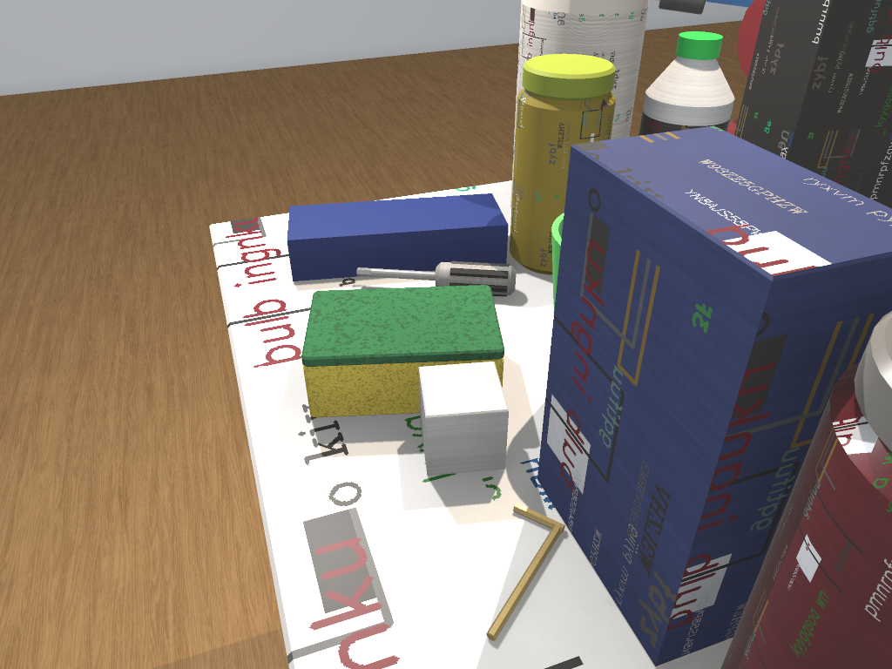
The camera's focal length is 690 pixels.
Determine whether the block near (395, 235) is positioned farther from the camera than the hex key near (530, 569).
yes

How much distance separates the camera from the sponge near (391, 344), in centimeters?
34.3 cm

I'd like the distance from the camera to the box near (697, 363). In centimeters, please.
18.9 cm

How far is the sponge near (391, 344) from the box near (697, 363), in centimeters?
18.1 cm

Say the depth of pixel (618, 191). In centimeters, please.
20.9 cm

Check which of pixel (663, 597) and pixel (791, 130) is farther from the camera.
pixel (791, 130)

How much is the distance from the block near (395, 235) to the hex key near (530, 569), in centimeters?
25.7 cm

